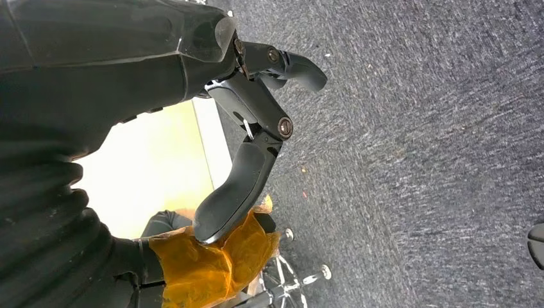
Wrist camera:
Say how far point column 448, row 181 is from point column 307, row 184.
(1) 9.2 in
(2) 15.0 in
(2) 15.0 in
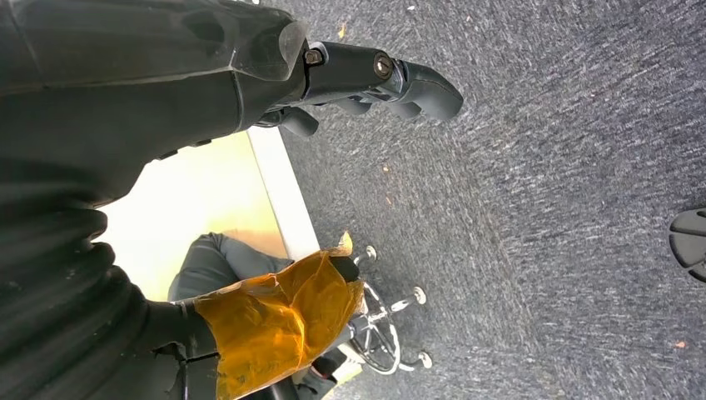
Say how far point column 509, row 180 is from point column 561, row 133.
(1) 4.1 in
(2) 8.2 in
(1) 4.1 in
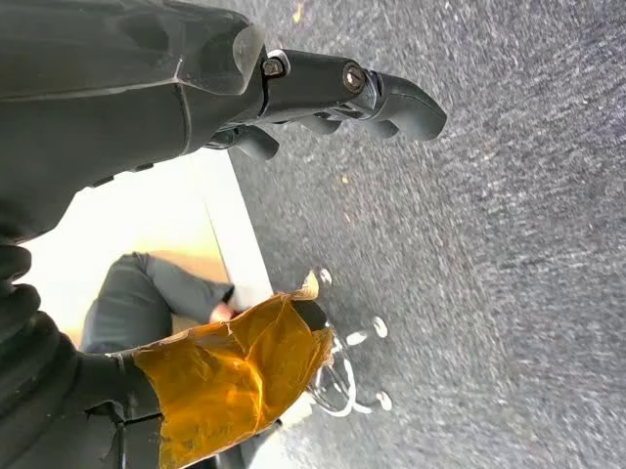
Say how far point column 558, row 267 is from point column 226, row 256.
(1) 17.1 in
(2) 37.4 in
(2) 37.4 in
